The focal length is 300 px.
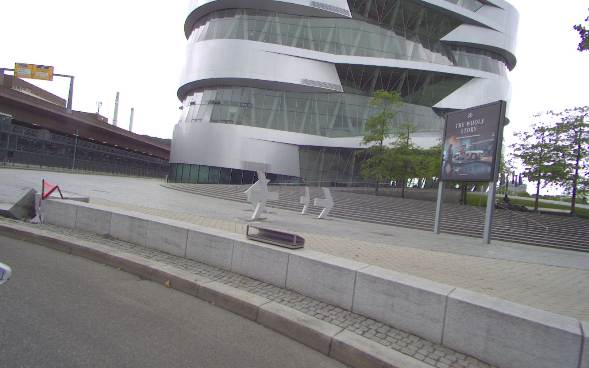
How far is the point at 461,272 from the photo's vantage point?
22.0ft

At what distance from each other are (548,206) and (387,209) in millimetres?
27629

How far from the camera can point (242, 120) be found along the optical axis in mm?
55306

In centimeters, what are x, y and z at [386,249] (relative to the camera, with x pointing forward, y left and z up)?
(832, -248, -151)

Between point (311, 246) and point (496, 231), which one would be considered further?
point (496, 231)

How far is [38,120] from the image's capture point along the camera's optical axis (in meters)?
58.3

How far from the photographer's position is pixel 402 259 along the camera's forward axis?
23.9ft

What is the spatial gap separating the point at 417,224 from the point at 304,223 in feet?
35.1

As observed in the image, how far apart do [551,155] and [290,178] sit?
37477 millimetres

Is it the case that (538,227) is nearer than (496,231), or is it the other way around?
(496,231)

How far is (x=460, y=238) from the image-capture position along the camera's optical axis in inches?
614

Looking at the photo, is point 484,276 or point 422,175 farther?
point 422,175

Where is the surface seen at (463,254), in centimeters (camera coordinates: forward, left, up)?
(891, -494, -177)

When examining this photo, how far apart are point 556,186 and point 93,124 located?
8155cm

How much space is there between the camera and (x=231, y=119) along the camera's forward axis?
182 feet

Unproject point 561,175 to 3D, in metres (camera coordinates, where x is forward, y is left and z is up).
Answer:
(28.35, -24.86, 1.53)

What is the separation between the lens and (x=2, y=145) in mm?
47053

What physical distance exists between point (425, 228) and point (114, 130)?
78.8 meters

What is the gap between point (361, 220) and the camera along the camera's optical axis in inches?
814

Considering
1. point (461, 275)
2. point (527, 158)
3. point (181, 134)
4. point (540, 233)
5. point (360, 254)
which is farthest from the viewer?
point (181, 134)

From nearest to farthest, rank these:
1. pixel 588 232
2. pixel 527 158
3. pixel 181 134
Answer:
pixel 588 232
pixel 527 158
pixel 181 134

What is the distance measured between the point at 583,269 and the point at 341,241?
7.27 metres

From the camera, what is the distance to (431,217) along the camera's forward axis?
22787 millimetres
